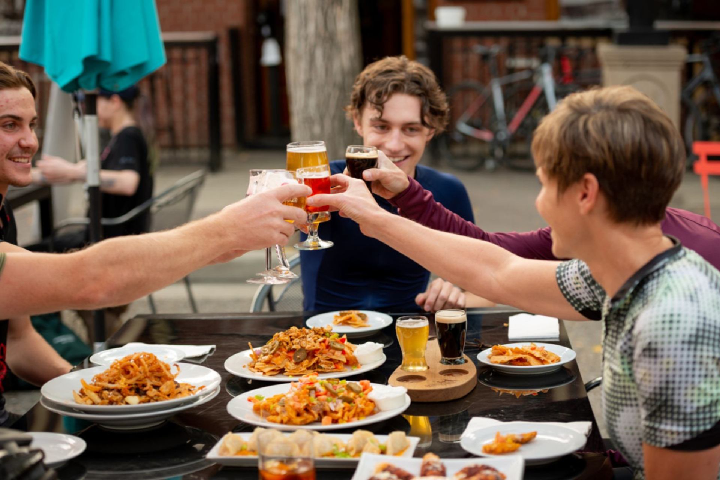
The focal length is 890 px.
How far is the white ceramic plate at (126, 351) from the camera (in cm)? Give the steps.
Endpoints: (90, 356), (184, 353)
Real size ≈ 28.8 cm
Size in pixels = √((184 - 90)² + (356 - 353)²) = 94 px
Distance from the camera = focal length · real size / size in pixels = 890 · 28.8 / 94 = 272.7 cm
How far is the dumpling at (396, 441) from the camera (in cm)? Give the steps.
Endpoints: (397, 431), (397, 455)
Real size ≈ 5.2 cm
Size in pixels = 455 - 431 = 24 px
Distance from the camera = focal length · real size / size in pixels = 890 · 5.2 / 24 = 192.8 cm
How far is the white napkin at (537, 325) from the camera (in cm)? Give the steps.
Endpoints: (508, 327), (559, 327)
Real size ≈ 17.1 cm
Size in pixels = 559 - 508 = 51 px
Distance from the camera = focal length · real size / size in pixels = 890 · 17.1 / 51 = 298.4 cm
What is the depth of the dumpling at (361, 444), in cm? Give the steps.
Endpoints: (347, 450), (372, 433)
Real size ≈ 6.7 cm
Size in pixels = √((372 - 347)² + (450 - 433)²) = 30 px
Distance from the camera = focal length · real size / size in pixels = 890 · 6.7 / 30 = 198.8 cm
